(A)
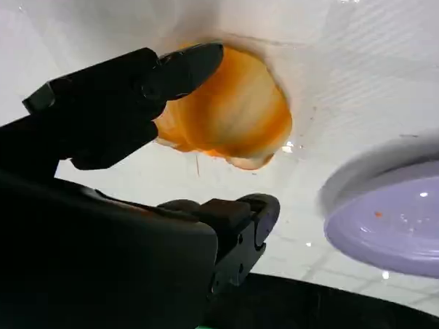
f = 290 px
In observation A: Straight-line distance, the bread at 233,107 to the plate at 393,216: 191 mm.
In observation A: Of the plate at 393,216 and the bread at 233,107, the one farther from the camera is the plate.
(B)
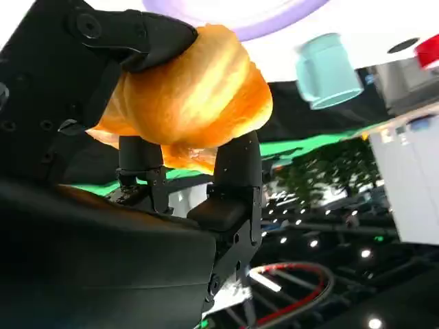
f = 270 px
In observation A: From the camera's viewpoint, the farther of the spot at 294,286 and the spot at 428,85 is the spot at 294,286.
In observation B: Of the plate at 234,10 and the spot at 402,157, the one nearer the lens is the plate at 234,10.
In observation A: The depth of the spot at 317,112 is 188 mm.
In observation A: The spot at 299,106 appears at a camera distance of 188 mm.
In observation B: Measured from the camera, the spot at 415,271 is 3384 mm away.
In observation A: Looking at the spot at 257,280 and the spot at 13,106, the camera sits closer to the spot at 13,106.
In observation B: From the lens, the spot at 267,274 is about 5088 mm away.
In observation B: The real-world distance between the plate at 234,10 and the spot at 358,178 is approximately 3874 mm.
